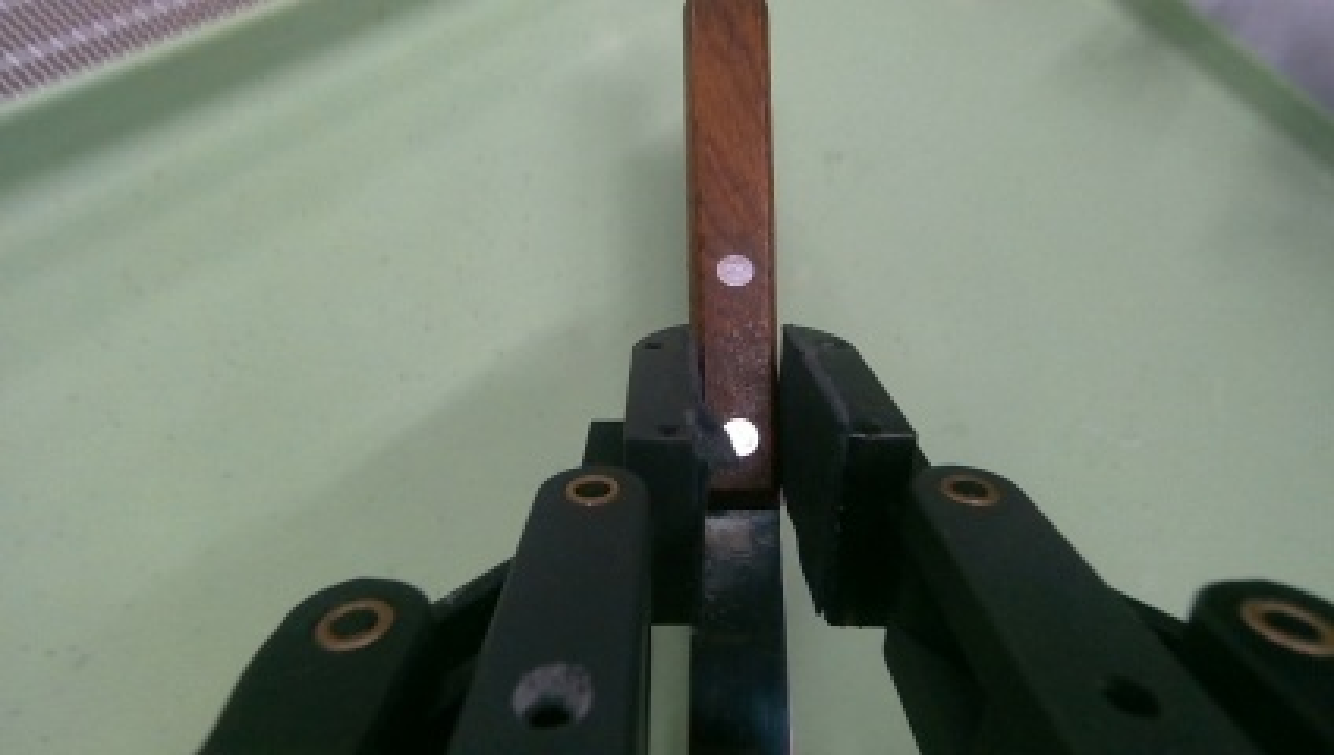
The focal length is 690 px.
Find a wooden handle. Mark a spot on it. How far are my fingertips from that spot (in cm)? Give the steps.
Where the fingertips would meet: at (728, 390), depth ≈ 11.2 cm
Wooden handle: at (728, 133), depth ≈ 10.4 cm
Ahead = object depth − fingertip depth = 10.4 − 11.2 = -0.8 cm
Right of the fingertips ≈ -0.1 cm
Down from the fingertips ≈ -3.9 cm
Distance = √(ahead² + right² + down²) = √((-0.8)² + (-0.1)² + (-3.9)²) = 4.0 cm
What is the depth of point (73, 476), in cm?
9.6
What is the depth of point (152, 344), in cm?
10.6
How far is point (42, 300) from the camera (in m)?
0.104
